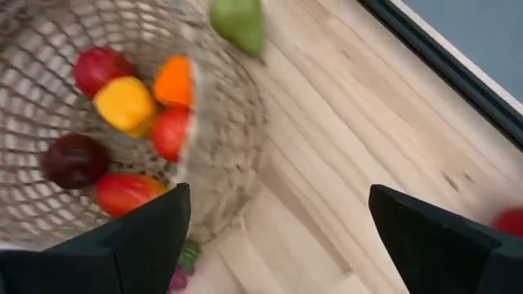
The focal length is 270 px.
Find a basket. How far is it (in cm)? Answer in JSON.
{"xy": [153, 28], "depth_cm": 38.5}
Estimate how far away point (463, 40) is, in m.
0.34
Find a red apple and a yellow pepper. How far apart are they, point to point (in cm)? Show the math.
Red apple: pixel (102, 65), depth ≈ 37.9 cm
Yellow pepper: pixel (124, 100), depth ≈ 36.4 cm
Offset across the image ≈ 6.7 cm
Depth offset = 37.9 − 36.4 = 1.5 cm
Total distance = √(offset across the image² + depth offset²) = √(6.7² + 1.5²) = 6.9 cm
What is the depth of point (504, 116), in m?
0.32
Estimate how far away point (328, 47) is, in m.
0.39
